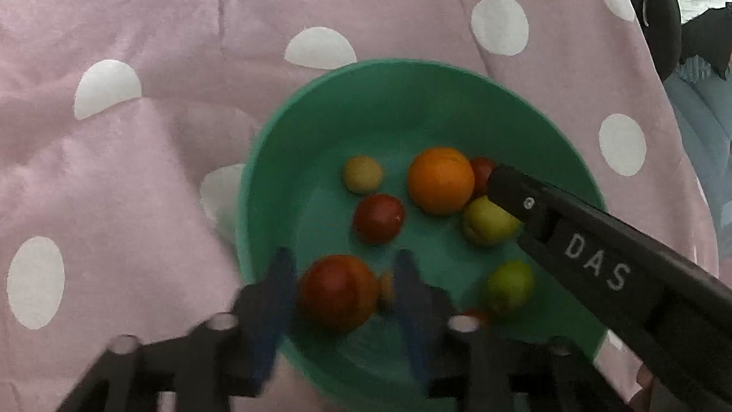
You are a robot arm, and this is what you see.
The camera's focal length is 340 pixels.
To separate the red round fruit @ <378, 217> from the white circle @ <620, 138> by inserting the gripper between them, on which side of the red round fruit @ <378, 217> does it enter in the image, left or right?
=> right
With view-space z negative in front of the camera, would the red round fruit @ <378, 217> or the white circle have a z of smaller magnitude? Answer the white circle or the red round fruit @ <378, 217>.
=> the red round fruit
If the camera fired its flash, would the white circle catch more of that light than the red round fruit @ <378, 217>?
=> no
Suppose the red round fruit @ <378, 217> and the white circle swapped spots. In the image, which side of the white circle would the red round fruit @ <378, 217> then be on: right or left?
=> right
